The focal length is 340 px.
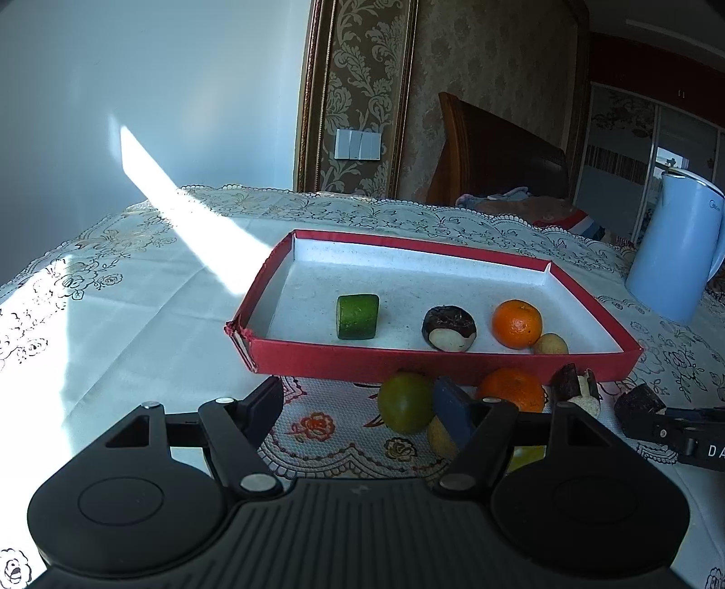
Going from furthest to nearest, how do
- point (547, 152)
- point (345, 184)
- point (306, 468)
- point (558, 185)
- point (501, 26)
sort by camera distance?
point (558, 185), point (547, 152), point (501, 26), point (345, 184), point (306, 468)

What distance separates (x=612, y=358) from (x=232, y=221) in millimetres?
489

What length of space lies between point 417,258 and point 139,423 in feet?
1.05

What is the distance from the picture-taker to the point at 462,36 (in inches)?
41.39

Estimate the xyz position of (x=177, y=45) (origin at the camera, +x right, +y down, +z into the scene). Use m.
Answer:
(-0.426, -0.609, 0.543)

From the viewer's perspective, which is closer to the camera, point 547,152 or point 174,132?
point 174,132

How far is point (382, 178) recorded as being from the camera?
3.509 feet

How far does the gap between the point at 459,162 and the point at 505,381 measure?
1.19m

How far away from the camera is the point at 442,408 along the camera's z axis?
12.3 cm

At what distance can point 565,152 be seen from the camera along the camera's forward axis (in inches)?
88.20

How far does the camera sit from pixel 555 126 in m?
2.02

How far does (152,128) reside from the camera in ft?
2.03

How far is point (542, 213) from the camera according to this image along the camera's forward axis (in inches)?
53.20

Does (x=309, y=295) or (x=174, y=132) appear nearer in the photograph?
(x=309, y=295)

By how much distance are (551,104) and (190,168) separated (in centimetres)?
239.8

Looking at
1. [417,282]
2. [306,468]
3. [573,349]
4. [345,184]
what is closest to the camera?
[306,468]

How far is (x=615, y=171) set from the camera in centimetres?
259.0

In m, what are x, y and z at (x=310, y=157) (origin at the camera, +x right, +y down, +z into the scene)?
(-0.127, -0.389, 0.856)

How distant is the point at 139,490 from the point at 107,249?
41.9 cm

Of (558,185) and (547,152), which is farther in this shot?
(558,185)

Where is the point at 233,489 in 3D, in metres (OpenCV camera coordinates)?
(-0.025, 0.038, 0.057)

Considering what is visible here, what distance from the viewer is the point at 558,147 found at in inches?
86.55

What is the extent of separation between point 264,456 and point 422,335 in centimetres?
15.4
